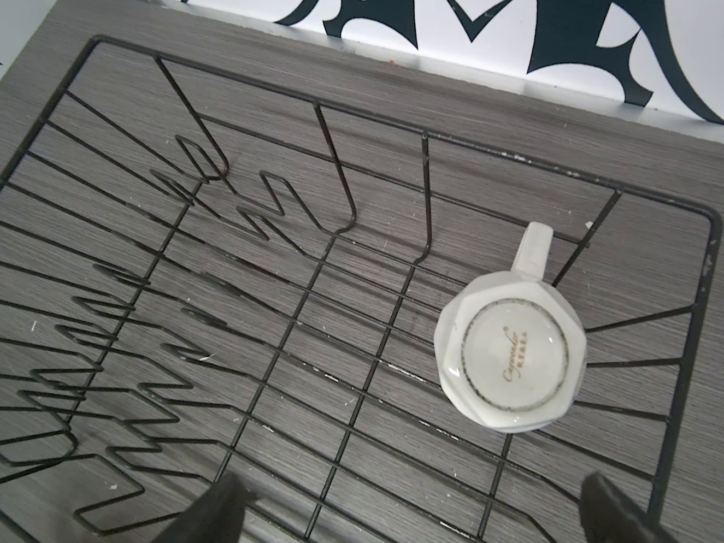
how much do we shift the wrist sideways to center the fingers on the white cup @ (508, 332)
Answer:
44 millimeters to the right
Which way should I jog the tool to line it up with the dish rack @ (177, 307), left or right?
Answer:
left
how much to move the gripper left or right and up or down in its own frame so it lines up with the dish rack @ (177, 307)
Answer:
217 millimeters to the left / 86 millimeters down
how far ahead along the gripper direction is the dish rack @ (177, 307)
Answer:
236 millimeters
